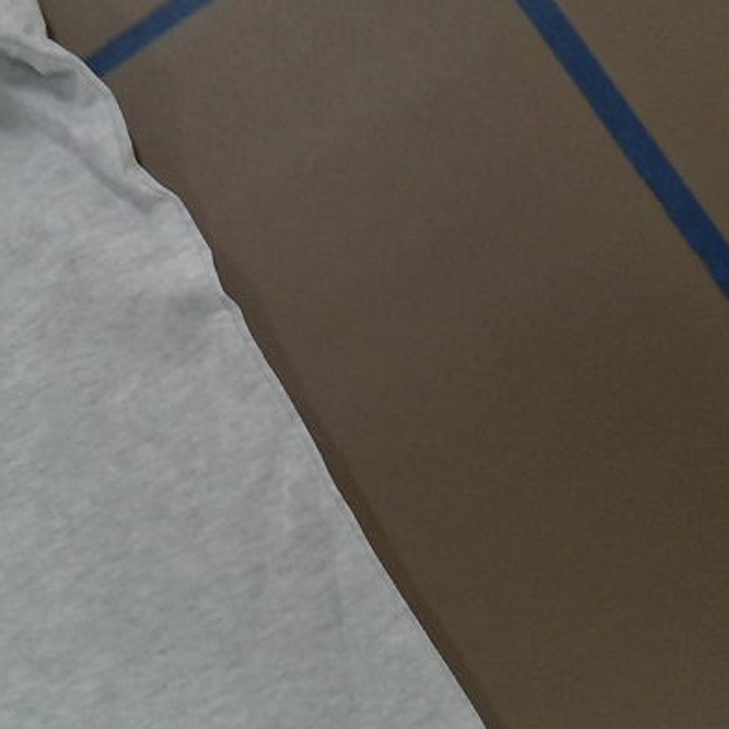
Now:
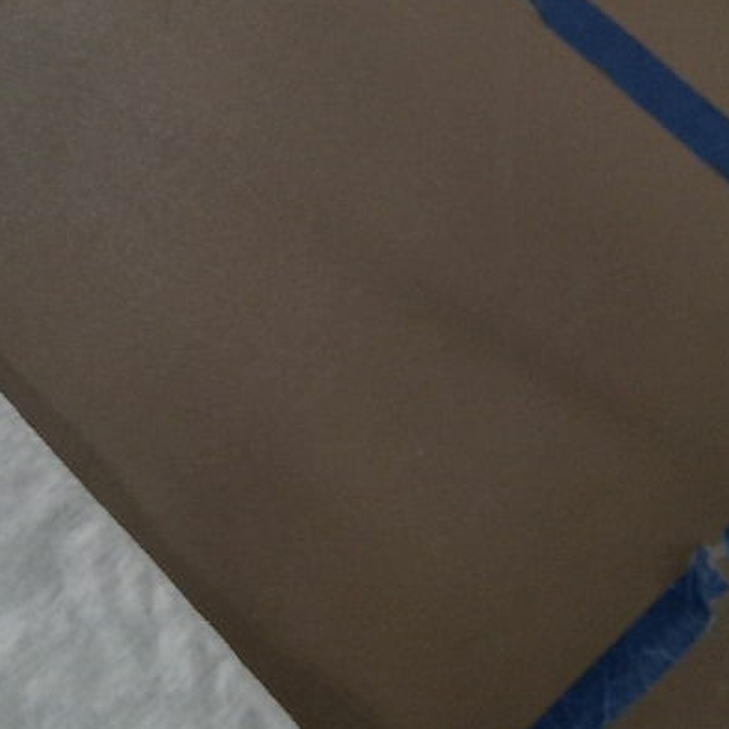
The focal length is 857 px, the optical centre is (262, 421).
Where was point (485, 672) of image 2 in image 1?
out of view
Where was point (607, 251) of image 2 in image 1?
out of view
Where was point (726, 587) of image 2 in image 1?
out of view
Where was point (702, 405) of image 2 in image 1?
out of view
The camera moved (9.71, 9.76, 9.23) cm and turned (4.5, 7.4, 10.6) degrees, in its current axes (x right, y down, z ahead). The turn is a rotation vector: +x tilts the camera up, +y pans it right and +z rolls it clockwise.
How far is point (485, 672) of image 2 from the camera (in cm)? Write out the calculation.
Match in image 1: out of view, so can't triangulate
Depth ≈ 16.1 cm
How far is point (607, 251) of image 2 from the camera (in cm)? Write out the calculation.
Match in image 1: out of view, so can't triangulate
Depth ≈ 17.0 cm
